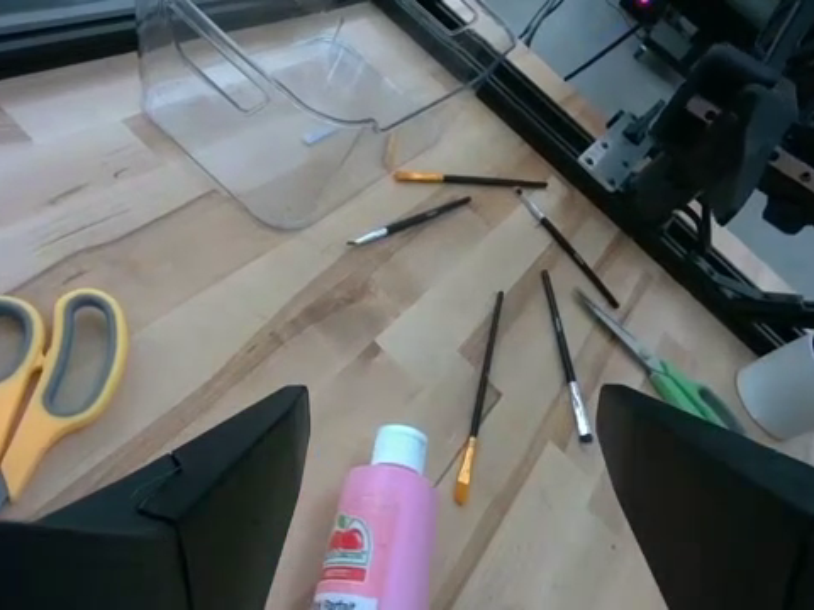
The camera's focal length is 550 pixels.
(1) is the pink bottle @ (373, 578) down or up from the white cap @ (399, 448) in the photo? one word answer
Solution: down
(2) Assuming the gripper stays put, which way should the pink bottle @ (373, 578) be moved to align with it? Answer left or right.
Solution: right
(3) Answer right or left: which side of the gripper is the white cap @ (399, 448) on in the image?
Solution: left
